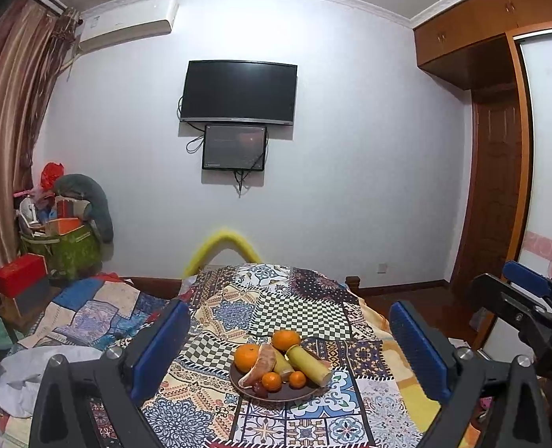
Between point column 436, row 93 and point column 445, row 295, the one more in the foreground is point column 436, row 93.
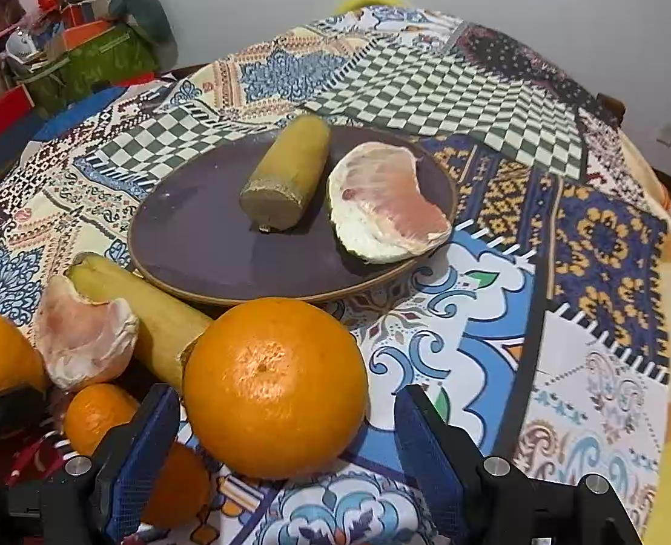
Between point column 200, row 288 and point column 325, row 221, the one more in the foreground is point column 200, row 288.
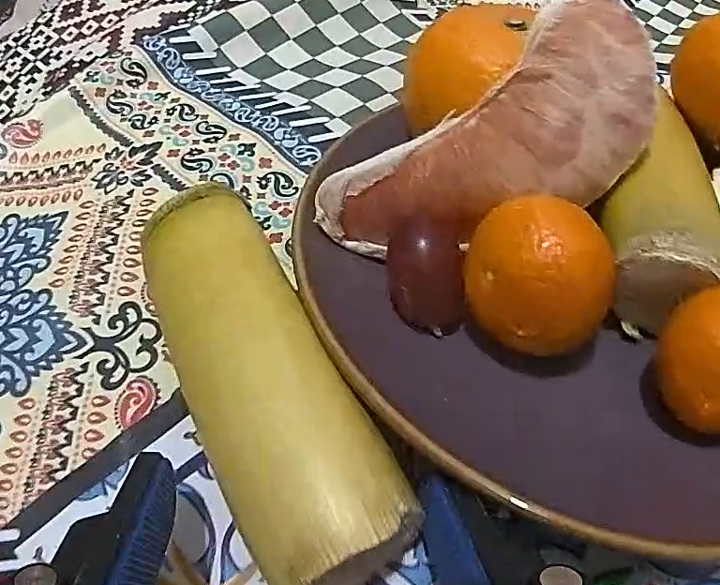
Between point column 618, row 241 and point column 473, row 39, the one more in the foreground is point column 618, row 241.
